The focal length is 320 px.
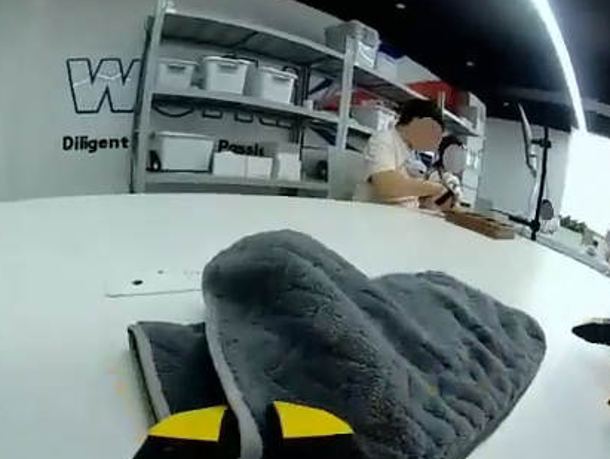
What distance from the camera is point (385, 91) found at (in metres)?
3.150

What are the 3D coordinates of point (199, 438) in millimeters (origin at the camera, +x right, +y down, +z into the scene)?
(-29, 62, 74)

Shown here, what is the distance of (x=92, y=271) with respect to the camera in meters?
0.270

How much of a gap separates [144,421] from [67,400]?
0.153ft

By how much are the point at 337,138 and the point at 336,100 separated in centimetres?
83.6

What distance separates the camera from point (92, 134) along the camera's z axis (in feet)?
6.259

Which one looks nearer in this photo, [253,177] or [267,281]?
[267,281]

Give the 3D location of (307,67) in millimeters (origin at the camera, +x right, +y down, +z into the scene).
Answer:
(92, -1610, 2844)

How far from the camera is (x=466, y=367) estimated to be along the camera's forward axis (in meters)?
0.177

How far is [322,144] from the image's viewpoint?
3176 mm

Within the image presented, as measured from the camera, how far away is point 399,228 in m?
0.814

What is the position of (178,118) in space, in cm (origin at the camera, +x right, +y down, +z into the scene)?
(-97.4, -92.9, 228.6)

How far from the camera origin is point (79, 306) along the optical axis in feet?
0.658

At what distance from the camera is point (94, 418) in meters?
0.108

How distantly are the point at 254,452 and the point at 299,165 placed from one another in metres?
2.664

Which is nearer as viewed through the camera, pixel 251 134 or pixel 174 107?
pixel 174 107

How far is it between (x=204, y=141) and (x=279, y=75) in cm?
72.7

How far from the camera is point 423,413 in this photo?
0.123 meters

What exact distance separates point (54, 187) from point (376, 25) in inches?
145.43

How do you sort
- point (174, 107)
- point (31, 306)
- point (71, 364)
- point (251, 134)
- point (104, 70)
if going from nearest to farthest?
point (71, 364) → point (31, 306) → point (104, 70) → point (174, 107) → point (251, 134)

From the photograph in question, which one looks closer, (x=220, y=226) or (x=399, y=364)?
(x=399, y=364)

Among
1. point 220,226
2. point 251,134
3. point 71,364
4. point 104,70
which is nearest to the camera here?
point 71,364

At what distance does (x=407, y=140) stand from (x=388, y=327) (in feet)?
4.881
